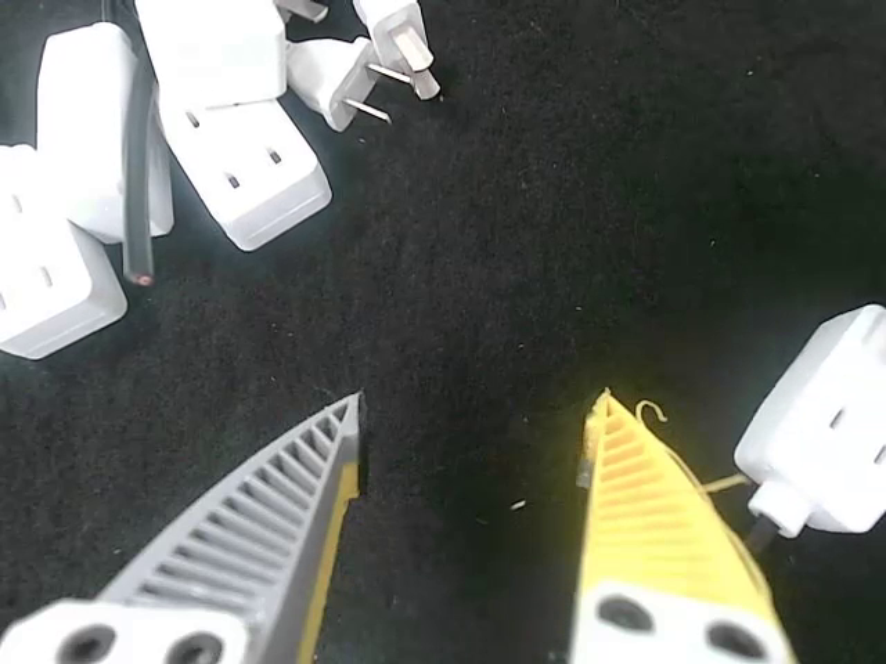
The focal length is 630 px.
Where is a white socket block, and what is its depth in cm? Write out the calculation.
Location: (216, 51)
Endpoints: (150, 53), (284, 53)
Span in pixels = 284 - 150 = 134 px
Physical span ≈ 3.5 cm
Depth = focal length · physical span / span in pixels = 630 · 3.5 / 134 = 16.5 cm
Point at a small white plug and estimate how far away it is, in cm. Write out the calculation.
Location: (330, 72)
Endpoints: (294, 91), (376, 76)
Span in pixels = √((376 - 294)² + (91 - 76)²) = 83 px
Physical span ≈ 2.3 cm
Depth = focal length · physical span / span in pixels = 630 · 2.3 / 83 = 17.5 cm
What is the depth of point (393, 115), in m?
0.185
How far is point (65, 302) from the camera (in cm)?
15.2
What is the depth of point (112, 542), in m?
0.157
